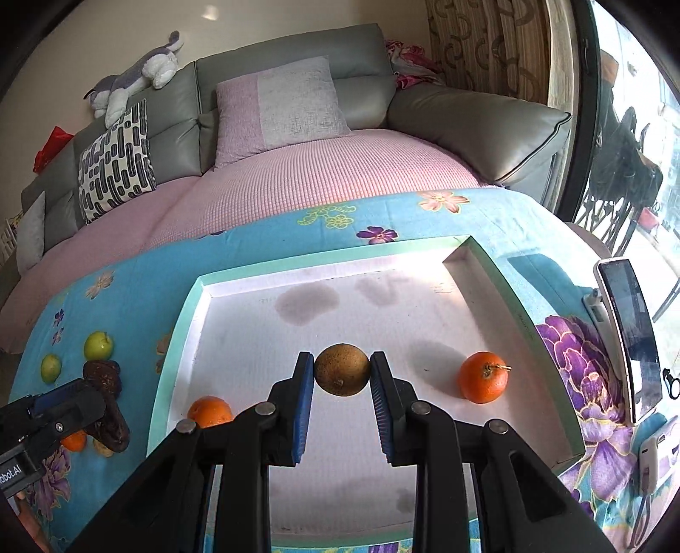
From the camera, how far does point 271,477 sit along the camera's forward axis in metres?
0.14

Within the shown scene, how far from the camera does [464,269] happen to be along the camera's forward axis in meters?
0.25

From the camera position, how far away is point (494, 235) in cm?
28.0

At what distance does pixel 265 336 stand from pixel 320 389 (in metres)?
0.07

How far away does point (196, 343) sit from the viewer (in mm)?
221

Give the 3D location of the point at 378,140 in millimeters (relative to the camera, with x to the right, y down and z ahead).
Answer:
(101, -385, 572)

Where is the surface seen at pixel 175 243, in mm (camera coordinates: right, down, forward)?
(-271, -83, 368)

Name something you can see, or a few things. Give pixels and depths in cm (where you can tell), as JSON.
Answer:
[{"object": "phone", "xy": [629, 336]}, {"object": "tray", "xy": [177, 340], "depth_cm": 19.6}, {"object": "white power bank", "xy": [653, 460]}, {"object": "round brown fruit", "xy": [342, 370], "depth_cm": 11.1}]

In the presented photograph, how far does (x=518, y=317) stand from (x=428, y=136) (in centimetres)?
60.3

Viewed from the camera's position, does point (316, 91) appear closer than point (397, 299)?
No

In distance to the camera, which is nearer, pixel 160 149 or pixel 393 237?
pixel 393 237

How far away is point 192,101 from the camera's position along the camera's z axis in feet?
2.36

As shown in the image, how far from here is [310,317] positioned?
9.05 inches

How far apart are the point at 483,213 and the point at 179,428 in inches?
15.49

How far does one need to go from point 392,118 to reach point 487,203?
619 mm

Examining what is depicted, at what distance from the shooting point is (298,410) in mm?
80

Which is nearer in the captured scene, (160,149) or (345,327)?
(345,327)

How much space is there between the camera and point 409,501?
0.12 meters
